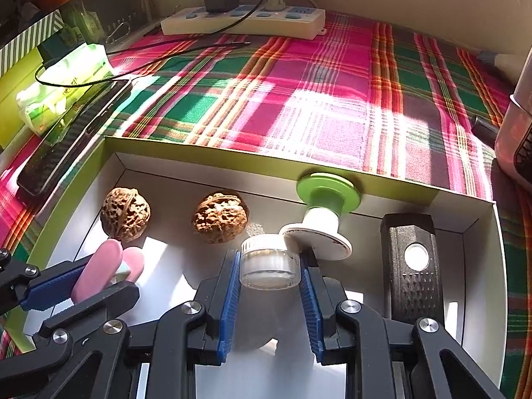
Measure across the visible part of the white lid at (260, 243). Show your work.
Actual span ~ 2.2 cm
Opposite edges: (241, 244), (291, 242)
Span in pixels = sqrt((291 - 241)**2 + (244 - 242)**2) = 50 px
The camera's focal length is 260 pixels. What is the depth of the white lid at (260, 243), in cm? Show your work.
Depth = focal length * actual span / span in pixels = 260 * 2.2 / 50 = 11.4 cm
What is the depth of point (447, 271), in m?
0.115
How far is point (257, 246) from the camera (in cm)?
11.1
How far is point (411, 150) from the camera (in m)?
0.169
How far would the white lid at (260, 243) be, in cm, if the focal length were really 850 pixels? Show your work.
Depth = focal length * actual span / span in pixels = 850 * 2.2 / 50 = 37.4 cm
